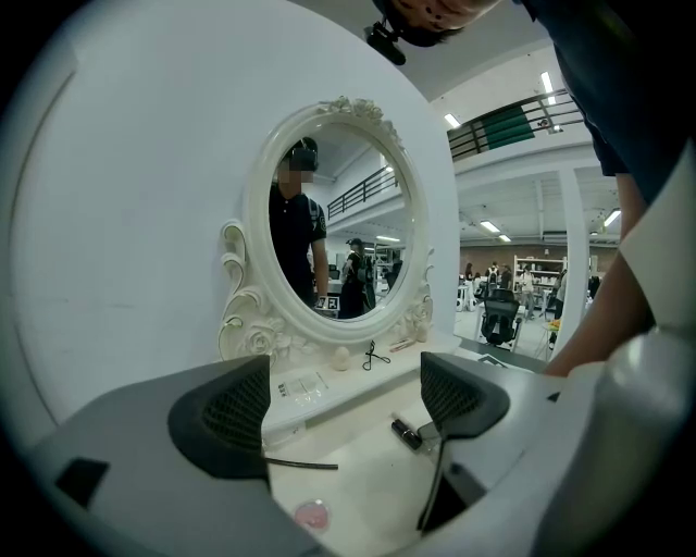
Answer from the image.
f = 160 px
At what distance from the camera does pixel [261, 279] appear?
294 millimetres

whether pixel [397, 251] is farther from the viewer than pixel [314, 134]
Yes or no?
Yes

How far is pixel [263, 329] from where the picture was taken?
304 millimetres

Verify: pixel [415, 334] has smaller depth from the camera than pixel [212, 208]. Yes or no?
No

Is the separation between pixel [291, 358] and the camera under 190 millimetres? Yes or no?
No

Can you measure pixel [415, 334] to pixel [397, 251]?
294 millimetres

